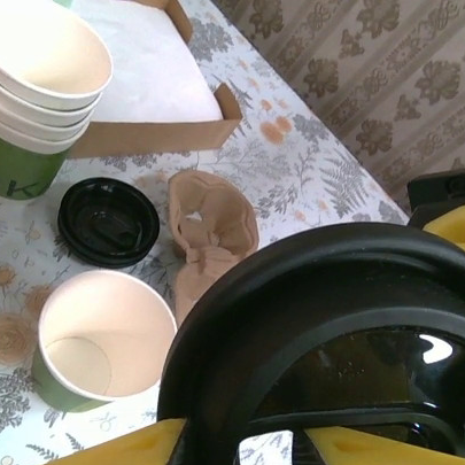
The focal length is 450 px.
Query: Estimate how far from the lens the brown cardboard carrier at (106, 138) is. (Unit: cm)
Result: 44.7
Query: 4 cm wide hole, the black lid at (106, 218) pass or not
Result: No
